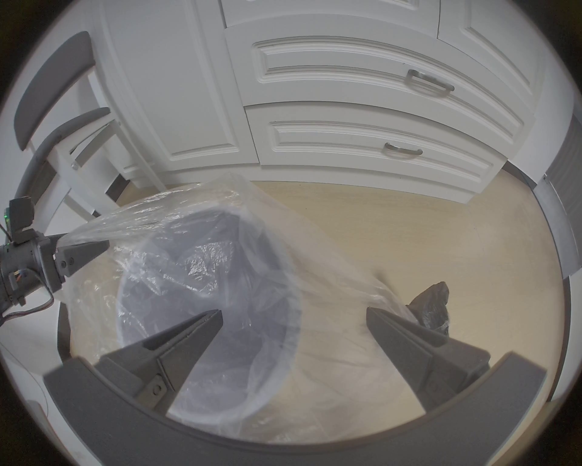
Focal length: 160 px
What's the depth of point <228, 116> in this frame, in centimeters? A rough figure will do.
32 cm

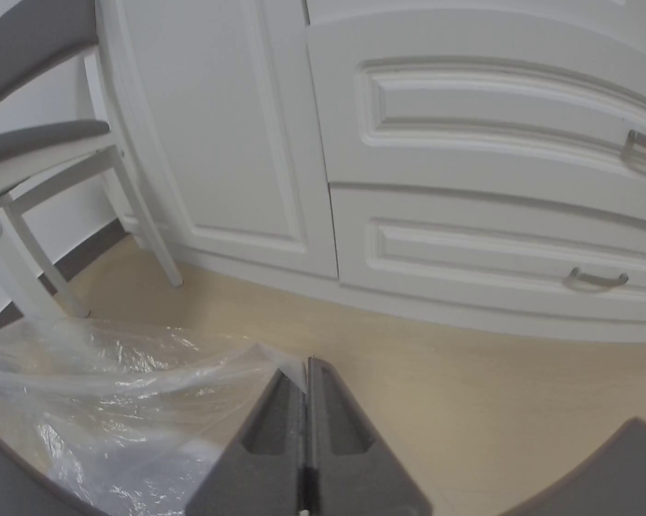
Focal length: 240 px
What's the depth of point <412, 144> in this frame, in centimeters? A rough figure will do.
23 cm

